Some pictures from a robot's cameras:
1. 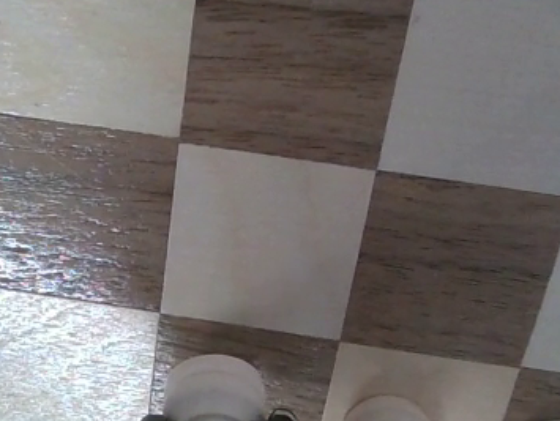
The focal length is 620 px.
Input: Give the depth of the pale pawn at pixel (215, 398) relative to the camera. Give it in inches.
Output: 3.6
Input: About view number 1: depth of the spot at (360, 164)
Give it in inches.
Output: 3.8
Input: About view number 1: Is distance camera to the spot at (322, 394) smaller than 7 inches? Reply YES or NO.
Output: YES
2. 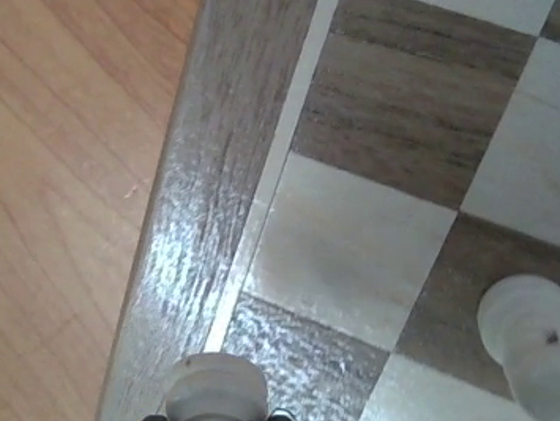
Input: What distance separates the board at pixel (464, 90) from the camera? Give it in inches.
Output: 4.1
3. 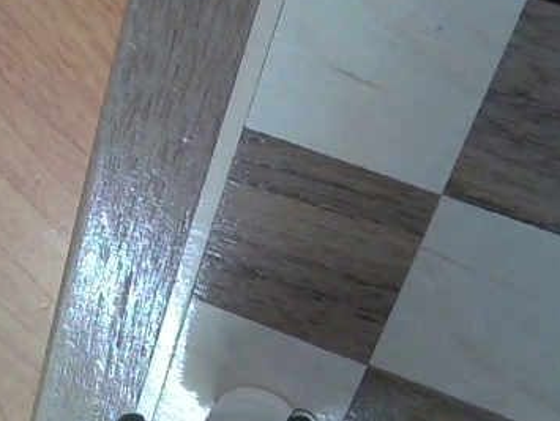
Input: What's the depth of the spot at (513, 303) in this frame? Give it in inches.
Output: 3.7
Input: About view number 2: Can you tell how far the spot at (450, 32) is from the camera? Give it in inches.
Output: 4.0
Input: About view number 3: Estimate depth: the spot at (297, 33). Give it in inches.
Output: 3.6
